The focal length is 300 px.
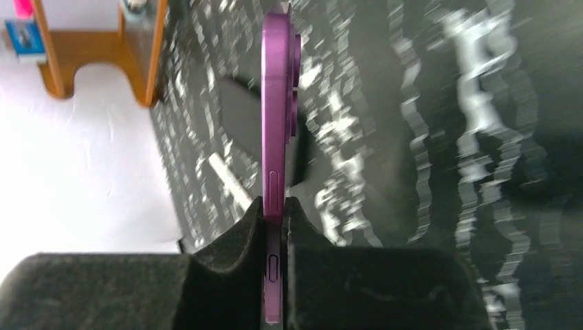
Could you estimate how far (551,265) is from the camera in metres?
0.148

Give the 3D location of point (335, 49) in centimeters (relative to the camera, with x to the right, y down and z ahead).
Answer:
(3.2, -8.8, 21.9)

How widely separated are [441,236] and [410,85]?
3.87 inches

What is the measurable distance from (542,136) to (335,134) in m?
0.133

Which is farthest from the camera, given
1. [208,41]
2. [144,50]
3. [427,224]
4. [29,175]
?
[29,175]

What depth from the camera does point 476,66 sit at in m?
0.151

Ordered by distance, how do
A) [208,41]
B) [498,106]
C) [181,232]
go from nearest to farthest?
[498,106] < [208,41] < [181,232]

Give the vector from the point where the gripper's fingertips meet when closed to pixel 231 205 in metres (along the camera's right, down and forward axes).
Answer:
(-0.084, 0.038, 0.302)

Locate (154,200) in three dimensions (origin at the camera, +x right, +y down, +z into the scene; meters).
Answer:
(-0.345, 0.081, 0.743)

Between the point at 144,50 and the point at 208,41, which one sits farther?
the point at 144,50

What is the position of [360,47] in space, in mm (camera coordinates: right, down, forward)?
(47, -82, 202)

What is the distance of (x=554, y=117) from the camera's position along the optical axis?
13.2cm

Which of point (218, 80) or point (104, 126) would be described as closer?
point (218, 80)

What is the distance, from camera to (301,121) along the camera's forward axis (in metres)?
0.271

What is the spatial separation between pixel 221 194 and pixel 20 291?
1.482 ft

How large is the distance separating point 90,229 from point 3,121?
0.269 metres

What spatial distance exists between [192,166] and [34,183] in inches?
13.73

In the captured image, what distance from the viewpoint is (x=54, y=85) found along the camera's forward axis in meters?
0.511

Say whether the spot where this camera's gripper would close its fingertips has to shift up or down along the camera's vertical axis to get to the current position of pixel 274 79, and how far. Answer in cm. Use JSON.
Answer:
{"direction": "up", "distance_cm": 4.3}

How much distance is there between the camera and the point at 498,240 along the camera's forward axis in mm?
165

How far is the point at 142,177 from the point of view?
725 millimetres

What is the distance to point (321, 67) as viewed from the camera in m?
0.235

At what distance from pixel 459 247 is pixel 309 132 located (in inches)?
5.71

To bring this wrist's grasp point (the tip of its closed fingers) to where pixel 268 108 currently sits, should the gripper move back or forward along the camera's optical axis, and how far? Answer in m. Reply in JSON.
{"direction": "back", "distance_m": 0.059}

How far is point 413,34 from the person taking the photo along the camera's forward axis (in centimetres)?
17.1

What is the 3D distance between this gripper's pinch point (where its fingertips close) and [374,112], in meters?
0.104

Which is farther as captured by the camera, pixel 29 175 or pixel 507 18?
pixel 29 175
